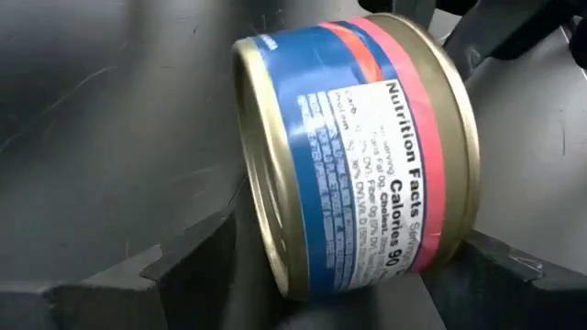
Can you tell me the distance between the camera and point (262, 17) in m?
0.208

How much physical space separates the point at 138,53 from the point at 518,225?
0.222m

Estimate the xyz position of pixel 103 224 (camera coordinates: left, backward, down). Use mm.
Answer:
(74, -112, 21)

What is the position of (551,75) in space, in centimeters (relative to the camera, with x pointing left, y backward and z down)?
(-20.6, -23.6, -7.4)

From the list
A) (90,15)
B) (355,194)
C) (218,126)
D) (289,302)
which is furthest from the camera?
(90,15)

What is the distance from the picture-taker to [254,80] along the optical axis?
0.067 meters

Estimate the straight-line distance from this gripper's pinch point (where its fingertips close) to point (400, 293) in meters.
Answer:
0.045

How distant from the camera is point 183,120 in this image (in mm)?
146

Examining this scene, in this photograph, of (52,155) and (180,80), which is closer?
(52,155)

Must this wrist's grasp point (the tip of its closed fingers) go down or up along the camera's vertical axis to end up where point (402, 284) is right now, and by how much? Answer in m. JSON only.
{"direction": "down", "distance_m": 0.028}

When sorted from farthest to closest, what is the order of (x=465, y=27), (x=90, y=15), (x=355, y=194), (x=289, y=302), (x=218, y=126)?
(x=90, y=15), (x=218, y=126), (x=289, y=302), (x=465, y=27), (x=355, y=194)

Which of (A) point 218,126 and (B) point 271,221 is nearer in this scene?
(B) point 271,221

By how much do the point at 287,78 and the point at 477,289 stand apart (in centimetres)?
6.7

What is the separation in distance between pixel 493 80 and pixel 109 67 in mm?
254

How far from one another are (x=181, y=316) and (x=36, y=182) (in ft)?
0.316

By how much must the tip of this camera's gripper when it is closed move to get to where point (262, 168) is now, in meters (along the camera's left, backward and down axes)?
(0.022, 0.000, -0.019)

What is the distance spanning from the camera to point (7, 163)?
0.119m

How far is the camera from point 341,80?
0.220 ft

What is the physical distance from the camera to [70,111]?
138mm

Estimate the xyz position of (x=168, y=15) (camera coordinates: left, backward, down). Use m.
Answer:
(0.083, -0.192, -0.100)

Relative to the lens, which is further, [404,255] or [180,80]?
[180,80]

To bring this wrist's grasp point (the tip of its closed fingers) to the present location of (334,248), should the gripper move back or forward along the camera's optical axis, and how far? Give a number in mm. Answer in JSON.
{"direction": "back", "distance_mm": 42}

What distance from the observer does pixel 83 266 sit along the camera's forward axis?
10.3 cm

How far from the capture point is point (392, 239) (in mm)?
70

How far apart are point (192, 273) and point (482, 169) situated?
0.162 m

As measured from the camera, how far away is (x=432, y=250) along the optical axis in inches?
2.94
